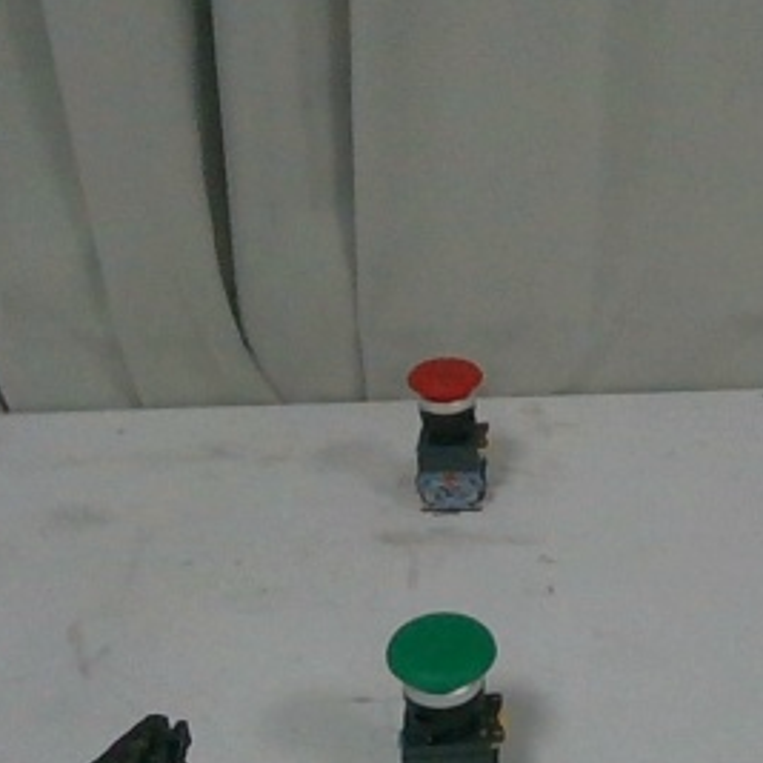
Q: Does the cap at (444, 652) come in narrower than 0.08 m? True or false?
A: True.
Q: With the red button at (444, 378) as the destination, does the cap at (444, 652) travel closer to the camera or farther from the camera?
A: Farther.
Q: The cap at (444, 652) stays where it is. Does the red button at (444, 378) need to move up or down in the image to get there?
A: Down.
